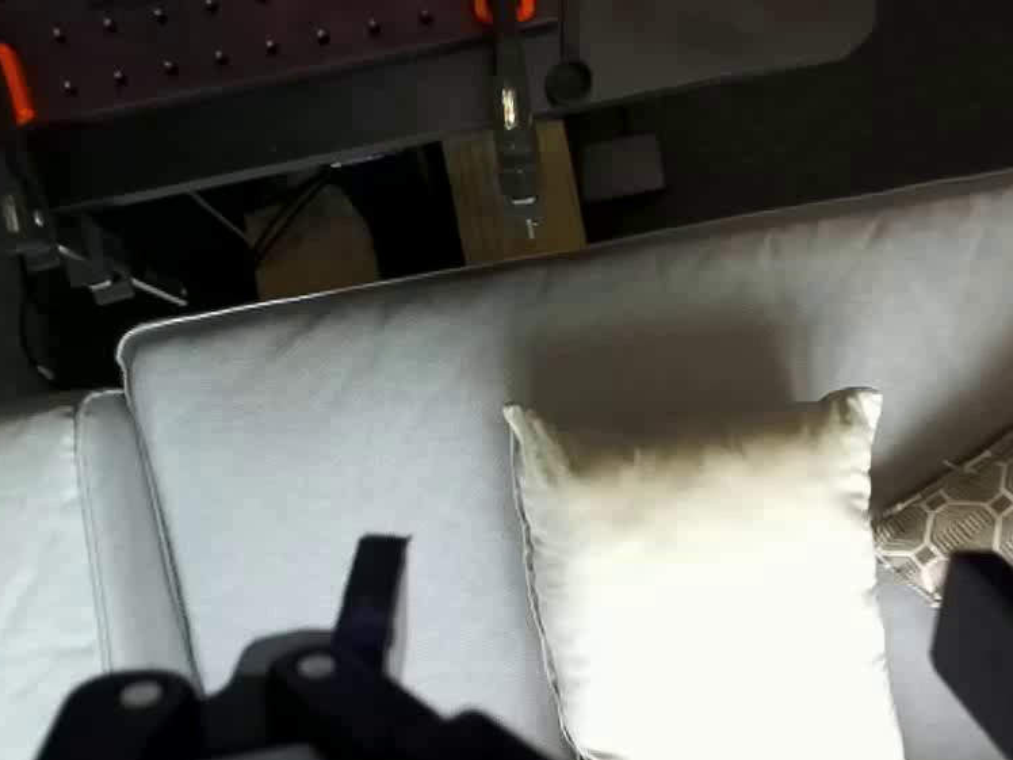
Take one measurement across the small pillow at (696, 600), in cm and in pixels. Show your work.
True size ≈ 24.7 cm
Edge pixels: (533, 612), (876, 587)
Size in the image = √((876 - 533)² + (612 - 587)²) = 344 px
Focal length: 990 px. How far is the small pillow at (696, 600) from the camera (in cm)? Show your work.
Distance from the camera = focal length × true size / size in the image = 990 × 24.7 / 344 = 71.1 cm
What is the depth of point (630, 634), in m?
0.72
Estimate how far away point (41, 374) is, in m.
1.30
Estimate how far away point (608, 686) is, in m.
0.73
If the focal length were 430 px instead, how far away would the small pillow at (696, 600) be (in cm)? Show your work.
Distance from the camera = focal length × true size / size in the image = 430 × 24.7 / 344 = 30.9 cm
